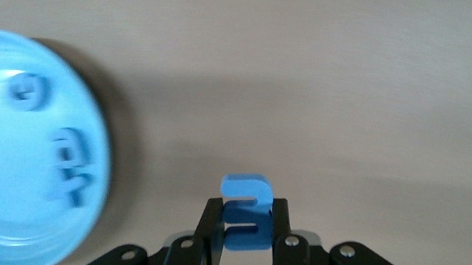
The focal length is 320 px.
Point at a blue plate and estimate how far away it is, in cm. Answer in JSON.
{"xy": [54, 140], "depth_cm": 26.5}
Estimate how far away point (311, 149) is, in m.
0.253
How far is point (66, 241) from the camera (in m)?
0.255
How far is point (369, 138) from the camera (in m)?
0.249
